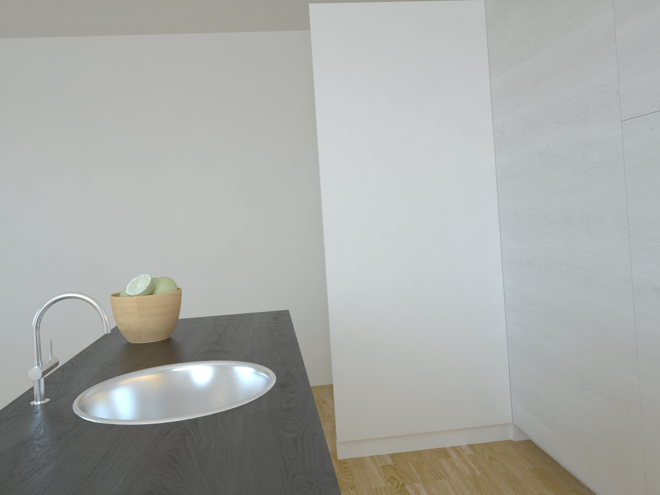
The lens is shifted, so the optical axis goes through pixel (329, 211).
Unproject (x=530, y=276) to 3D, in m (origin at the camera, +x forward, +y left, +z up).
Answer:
(2.78, -0.97, -0.31)

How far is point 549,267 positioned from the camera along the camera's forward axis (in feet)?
8.47

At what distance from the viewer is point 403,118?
120 inches

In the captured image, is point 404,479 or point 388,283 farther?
point 388,283

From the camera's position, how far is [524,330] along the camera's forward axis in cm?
287

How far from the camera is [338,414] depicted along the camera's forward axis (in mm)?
2982

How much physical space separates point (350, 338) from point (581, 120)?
60.7 inches

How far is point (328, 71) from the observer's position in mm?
3001

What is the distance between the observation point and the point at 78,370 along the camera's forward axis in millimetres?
1374

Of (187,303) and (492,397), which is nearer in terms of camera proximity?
(492,397)

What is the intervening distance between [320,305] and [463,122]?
191cm

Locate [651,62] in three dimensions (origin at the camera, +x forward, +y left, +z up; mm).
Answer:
(1838, -1035, 481)

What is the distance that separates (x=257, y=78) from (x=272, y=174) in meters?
0.74

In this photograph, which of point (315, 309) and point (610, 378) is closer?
point (610, 378)

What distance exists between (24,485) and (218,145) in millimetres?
3628

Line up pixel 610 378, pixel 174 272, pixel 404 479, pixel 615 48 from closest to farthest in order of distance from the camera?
1. pixel 615 48
2. pixel 610 378
3. pixel 404 479
4. pixel 174 272

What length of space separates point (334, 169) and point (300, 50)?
170 cm

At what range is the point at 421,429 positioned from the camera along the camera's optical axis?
9.95ft

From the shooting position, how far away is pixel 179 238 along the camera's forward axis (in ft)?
13.9

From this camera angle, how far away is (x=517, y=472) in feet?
8.94

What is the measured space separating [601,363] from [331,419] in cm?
186

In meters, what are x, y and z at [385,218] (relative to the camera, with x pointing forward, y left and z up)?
(3.02, -0.30, -0.04)

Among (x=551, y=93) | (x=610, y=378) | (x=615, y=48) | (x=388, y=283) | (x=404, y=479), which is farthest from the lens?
(x=388, y=283)
